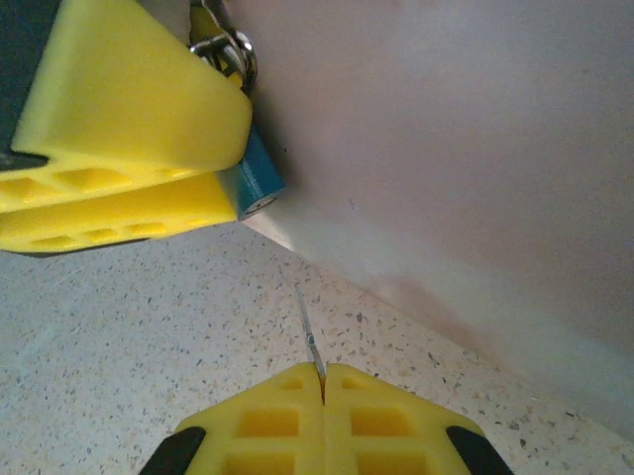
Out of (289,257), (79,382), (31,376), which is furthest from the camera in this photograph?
(31,376)

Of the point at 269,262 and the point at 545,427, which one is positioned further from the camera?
the point at 269,262

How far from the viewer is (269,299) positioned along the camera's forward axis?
0.721ft

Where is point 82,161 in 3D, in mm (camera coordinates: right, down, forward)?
(-39, -13, 64)

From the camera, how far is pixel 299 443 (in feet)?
0.197

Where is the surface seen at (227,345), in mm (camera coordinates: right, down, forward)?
(-51, 58, 215)

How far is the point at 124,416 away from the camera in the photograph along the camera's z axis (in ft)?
0.727

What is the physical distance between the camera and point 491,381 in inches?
5.91

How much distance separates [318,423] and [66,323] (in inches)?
11.86

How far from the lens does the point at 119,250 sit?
314 millimetres

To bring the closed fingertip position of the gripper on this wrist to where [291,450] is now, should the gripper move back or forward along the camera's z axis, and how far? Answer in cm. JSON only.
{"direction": "back", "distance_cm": 3.4}

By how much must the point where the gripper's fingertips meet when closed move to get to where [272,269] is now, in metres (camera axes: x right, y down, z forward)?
(-0.028, -0.018, 0.137)

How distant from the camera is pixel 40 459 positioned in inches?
9.15

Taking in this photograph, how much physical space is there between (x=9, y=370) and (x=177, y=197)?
30.5 centimetres

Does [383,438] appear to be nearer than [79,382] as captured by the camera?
Yes

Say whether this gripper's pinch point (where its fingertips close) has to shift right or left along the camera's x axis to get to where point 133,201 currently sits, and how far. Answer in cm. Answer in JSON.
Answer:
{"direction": "left", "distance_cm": 4.7}

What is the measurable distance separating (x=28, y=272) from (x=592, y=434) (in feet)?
1.436

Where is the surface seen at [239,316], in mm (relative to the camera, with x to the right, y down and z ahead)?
(-45, 43, 223)

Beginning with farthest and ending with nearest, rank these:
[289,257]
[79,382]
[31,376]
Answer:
[31,376] > [79,382] > [289,257]

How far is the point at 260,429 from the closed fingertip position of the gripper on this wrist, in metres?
0.023

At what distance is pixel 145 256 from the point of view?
0.294m

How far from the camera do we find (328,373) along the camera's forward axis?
0.276 ft

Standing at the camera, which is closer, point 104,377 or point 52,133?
point 52,133

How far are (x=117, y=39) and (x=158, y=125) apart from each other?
15mm

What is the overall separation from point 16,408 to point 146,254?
0.135m

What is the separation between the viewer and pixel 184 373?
0.218 metres
